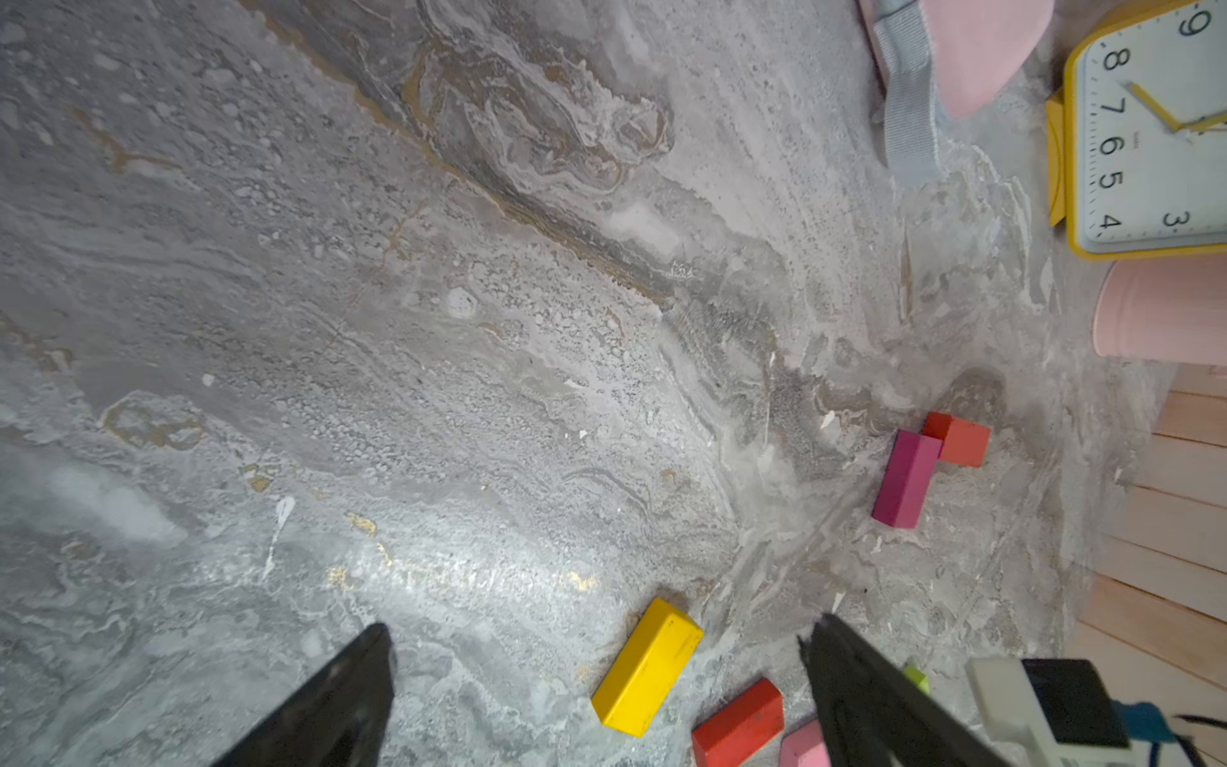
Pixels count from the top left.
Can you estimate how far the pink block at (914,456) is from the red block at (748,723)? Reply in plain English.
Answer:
The distance from the red block at (748,723) to the pink block at (914,456) is 18.7 cm.
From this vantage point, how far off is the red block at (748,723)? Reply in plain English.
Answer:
The red block at (748,723) appears at a camera distance of 25.6 cm.
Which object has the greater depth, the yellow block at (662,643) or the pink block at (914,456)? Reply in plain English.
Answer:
Comparing the pink block at (914,456) and the yellow block at (662,643), the more distant object is the pink block.
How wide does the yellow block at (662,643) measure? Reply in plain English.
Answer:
The physical width of the yellow block at (662,643) comes out to 3.2 cm.
